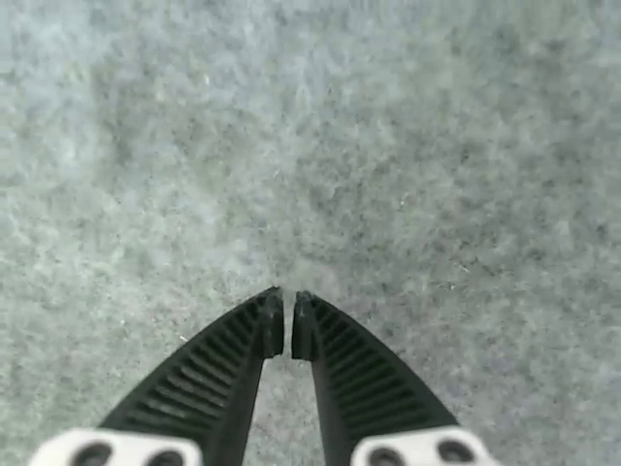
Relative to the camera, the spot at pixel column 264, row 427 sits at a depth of 149 millimeters.
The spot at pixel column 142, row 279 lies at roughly 137 millimeters from the camera.
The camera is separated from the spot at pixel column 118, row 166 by 129 millimeters.
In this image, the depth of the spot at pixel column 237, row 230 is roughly 134 millimeters.
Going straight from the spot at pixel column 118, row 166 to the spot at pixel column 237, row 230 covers 39 millimeters.
